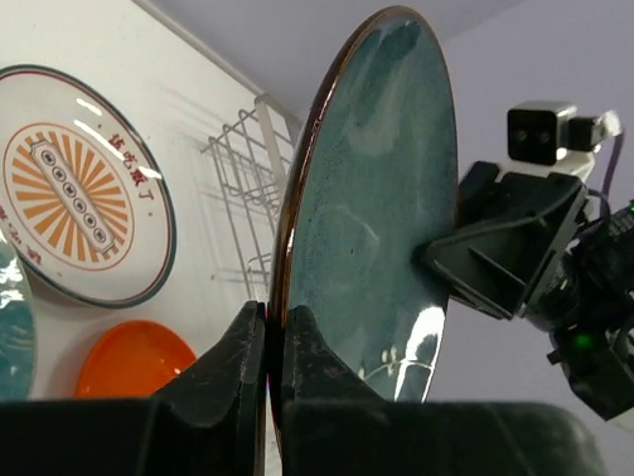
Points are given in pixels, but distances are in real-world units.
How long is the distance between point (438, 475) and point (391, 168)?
0.202 metres

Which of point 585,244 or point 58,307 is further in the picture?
point 585,244

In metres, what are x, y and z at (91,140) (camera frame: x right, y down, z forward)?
(-0.197, -0.085, 0.425)

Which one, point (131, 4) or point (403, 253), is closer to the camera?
point (403, 253)

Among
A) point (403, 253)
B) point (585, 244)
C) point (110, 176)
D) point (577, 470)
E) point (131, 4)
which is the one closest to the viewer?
point (577, 470)

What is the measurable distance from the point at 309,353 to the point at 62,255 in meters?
0.314

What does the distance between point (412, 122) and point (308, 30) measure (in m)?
0.655

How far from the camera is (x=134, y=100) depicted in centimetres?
51.9

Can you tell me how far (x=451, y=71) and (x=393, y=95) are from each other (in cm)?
80.3

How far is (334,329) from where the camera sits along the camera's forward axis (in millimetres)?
208

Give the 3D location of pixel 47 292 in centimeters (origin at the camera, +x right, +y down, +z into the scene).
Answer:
(-18.8, 3.8, 33.3)

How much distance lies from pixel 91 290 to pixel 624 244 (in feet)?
1.281

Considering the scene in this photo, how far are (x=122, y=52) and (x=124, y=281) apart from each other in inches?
10.93

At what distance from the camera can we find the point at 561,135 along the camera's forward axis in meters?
0.348

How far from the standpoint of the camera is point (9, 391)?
26.2 centimetres

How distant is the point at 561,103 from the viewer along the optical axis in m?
0.361

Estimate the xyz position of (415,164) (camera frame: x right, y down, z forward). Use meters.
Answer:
(0.047, -0.035, 0.240)

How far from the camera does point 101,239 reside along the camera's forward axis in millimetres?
395

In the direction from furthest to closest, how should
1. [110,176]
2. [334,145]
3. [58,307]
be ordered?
[110,176] → [58,307] → [334,145]

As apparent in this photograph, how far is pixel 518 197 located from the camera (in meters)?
0.330

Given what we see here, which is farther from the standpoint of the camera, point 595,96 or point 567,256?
point 595,96

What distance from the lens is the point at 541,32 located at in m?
0.888

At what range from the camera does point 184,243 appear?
0.512m
